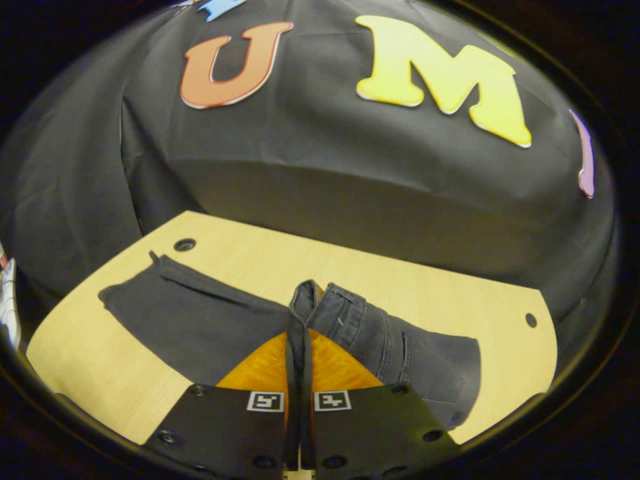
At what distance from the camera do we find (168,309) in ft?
0.76

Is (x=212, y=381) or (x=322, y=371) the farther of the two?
(x=212, y=381)

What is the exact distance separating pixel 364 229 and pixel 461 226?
0.700ft

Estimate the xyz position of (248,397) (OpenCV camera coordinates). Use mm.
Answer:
(-25, 67, 56)

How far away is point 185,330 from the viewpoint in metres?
0.21

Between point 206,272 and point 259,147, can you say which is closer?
point 206,272

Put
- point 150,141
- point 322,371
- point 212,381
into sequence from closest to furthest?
point 322,371
point 212,381
point 150,141

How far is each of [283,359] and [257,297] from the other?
0.21 metres

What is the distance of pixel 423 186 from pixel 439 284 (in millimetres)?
238

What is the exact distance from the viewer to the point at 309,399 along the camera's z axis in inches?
2.58

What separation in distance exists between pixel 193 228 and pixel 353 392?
1.666ft

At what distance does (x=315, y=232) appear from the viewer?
46.8cm

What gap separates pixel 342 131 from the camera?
31.9 cm

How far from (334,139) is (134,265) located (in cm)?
45.6

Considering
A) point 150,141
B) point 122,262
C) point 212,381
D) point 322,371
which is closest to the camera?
point 322,371

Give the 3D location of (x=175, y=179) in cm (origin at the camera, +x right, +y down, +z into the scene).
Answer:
(-38.1, -18.9, 45.4)

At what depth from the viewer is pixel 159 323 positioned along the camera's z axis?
0.21 metres

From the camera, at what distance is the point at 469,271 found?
0.45 m

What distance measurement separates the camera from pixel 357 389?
65 millimetres

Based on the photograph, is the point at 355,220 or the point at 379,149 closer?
the point at 379,149

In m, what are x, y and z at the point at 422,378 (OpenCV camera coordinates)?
(0.125, 0.176, 0.175)

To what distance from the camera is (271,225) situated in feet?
1.59

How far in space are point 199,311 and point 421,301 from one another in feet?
1.23
